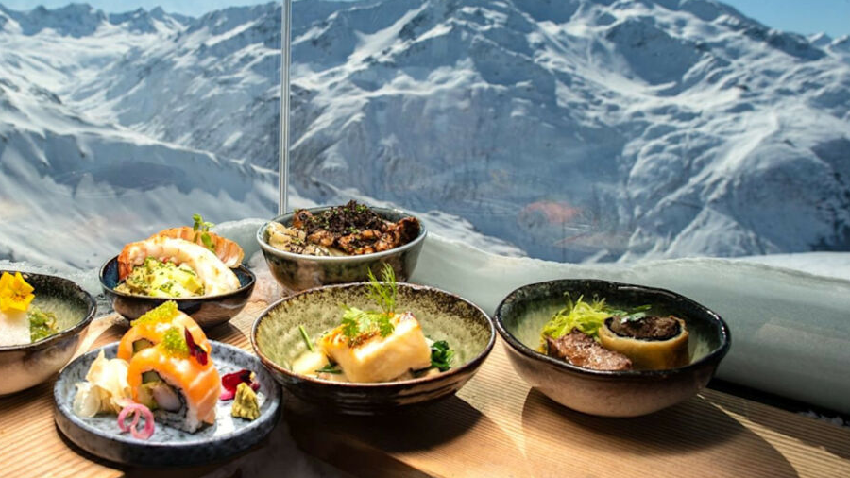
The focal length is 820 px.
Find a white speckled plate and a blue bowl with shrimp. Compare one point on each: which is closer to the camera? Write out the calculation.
White speckled plate: at (169, 438), depth ≈ 50.0 cm
Blue bowl with shrimp: at (187, 304), depth ≈ 65.3 cm
Comparison: 50.0 < 65.3
Answer: white speckled plate
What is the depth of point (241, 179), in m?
0.920
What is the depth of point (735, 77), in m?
0.648
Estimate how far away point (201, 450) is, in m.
0.484
